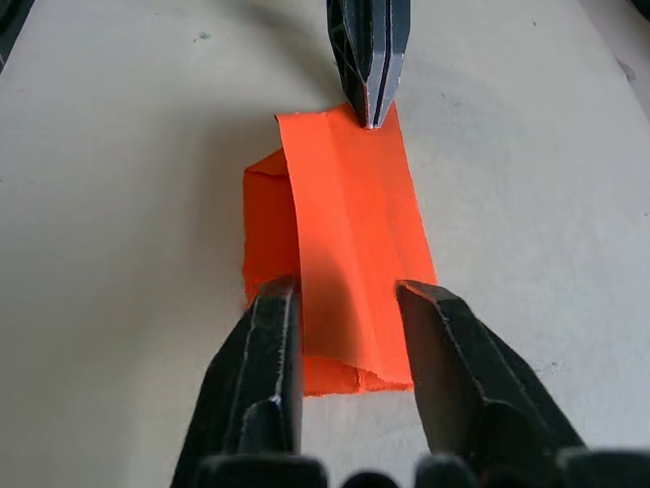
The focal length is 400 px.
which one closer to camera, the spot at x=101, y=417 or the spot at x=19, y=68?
The spot at x=101, y=417 is the nearer one.
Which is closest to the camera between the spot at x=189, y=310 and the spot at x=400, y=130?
Pretty sure it's the spot at x=189, y=310.
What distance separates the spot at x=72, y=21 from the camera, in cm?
About 16.7 centimeters from the camera.
